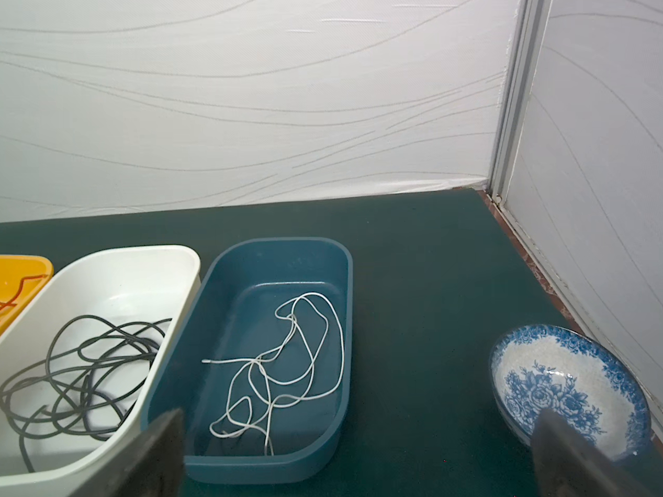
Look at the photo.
Determine the left-right offset of the blue tray at (x=262, y=272) from the fingertips. Answer in a sentence. That's 0.12 m to the left.
Tool tip moves 0.2 m along its heading. Still short of the blue tray at (x=262, y=272) afterwards? Yes.
The patterned bowl at (x=551, y=368) closer than 0.14 m to the fingertips? No.
